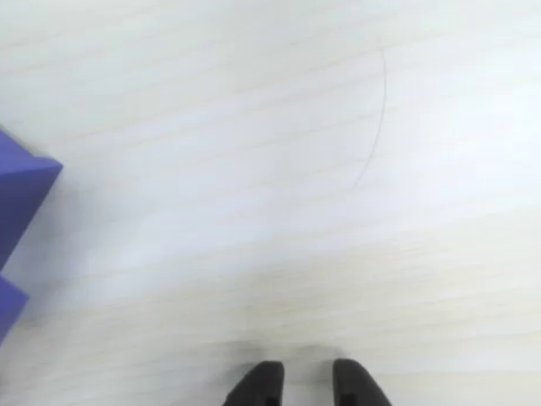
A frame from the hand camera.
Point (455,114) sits 11.0 centimetres from the camera.
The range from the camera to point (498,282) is 10.5 centimetres.
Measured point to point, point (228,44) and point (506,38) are 7.2 centimetres apart.
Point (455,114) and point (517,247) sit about 3.8 centimetres from each other.
